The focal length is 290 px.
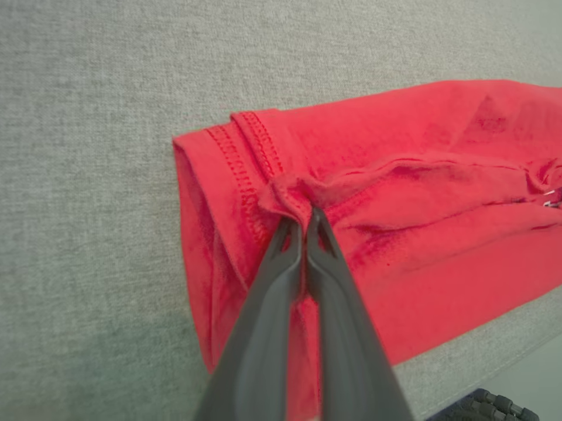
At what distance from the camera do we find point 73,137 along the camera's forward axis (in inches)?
4.18

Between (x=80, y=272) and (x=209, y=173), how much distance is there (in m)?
0.056

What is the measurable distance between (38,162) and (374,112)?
14.6 centimetres

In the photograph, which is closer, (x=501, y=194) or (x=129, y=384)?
(x=129, y=384)

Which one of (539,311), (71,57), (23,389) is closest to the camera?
(23,389)

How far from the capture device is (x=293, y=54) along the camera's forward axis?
152 millimetres

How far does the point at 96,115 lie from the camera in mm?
111

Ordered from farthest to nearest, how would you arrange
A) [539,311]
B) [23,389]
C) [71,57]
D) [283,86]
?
[539,311] → [283,86] → [71,57] → [23,389]

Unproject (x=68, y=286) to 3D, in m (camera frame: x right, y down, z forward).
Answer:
(-0.071, 0.025, 0.097)

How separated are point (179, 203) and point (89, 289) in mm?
42

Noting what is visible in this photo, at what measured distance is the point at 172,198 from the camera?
4.52 inches

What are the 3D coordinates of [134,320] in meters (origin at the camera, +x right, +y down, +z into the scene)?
(-0.051, 0.038, 0.103)

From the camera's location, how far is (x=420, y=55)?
0.193m

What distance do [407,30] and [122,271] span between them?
23.1 cm

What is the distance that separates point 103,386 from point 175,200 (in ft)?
0.221

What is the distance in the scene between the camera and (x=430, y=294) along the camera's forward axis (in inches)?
5.98

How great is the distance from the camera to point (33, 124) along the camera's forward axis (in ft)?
0.337

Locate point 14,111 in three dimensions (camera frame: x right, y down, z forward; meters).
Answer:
(-0.095, -0.035, 0.101)

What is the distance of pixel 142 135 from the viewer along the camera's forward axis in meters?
0.115

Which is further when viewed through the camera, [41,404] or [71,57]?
[71,57]

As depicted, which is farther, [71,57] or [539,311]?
[539,311]

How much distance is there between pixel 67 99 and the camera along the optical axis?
0.355 ft

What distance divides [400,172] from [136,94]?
0.126m
